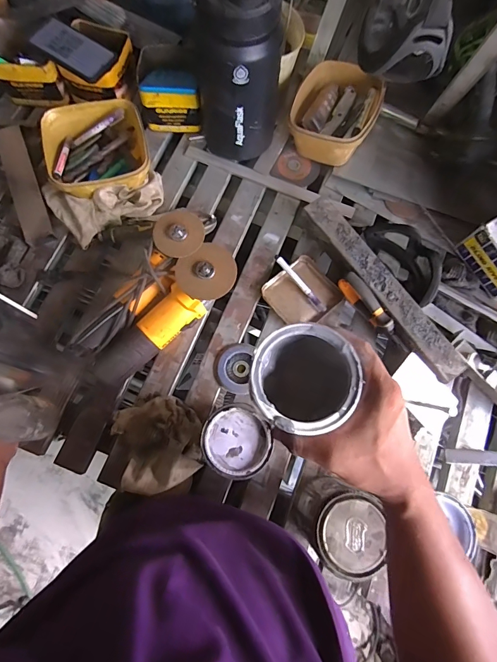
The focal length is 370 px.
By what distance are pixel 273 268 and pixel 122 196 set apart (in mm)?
303

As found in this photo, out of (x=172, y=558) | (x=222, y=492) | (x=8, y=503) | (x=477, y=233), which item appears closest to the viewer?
(x=172, y=558)

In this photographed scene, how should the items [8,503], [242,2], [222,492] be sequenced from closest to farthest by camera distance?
[242,2], [222,492], [8,503]

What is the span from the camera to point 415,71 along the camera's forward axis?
43.6 cm

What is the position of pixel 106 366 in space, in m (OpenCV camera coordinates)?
(-0.219, 0.054, 0.569)

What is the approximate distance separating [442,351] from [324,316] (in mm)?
206

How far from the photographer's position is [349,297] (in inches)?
26.46

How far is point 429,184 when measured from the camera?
73.7cm

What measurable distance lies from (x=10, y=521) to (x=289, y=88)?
161.2 centimetres

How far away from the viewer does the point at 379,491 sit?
331mm

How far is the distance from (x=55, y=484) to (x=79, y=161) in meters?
1.225

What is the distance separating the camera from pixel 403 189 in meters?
0.741

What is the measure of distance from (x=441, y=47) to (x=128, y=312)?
0.525 metres

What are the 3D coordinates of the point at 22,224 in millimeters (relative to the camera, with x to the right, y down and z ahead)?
(-410, -193, 669)

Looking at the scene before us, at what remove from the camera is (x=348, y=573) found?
1.492ft

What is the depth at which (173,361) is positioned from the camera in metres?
0.647

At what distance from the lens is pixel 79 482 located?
55.36 inches

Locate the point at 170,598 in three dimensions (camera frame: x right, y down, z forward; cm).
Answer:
(-6.4, 21.9, 30.1)

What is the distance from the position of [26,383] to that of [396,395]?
1.951 ft

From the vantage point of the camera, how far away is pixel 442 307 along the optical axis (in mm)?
676

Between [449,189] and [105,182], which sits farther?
[449,189]

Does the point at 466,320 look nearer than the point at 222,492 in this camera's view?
No

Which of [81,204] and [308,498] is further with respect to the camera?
[81,204]
